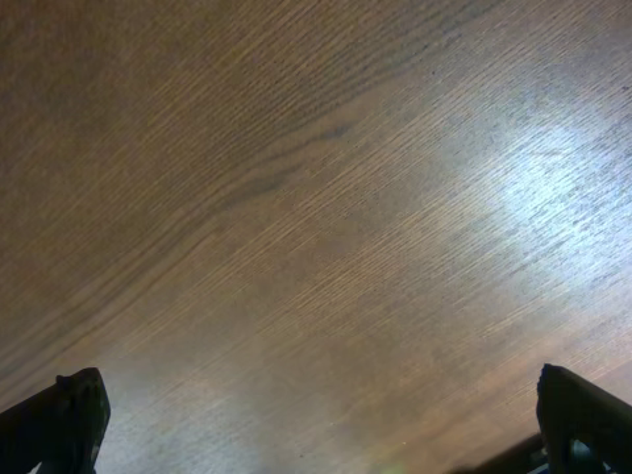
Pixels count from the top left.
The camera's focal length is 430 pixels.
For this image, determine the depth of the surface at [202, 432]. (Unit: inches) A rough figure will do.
13 in

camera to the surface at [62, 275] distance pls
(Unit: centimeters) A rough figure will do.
27 cm

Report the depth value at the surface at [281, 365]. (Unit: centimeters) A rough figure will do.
32 cm

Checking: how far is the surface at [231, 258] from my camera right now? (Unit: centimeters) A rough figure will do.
28 cm

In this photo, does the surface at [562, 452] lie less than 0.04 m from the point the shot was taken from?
no

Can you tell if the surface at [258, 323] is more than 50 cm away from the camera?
no

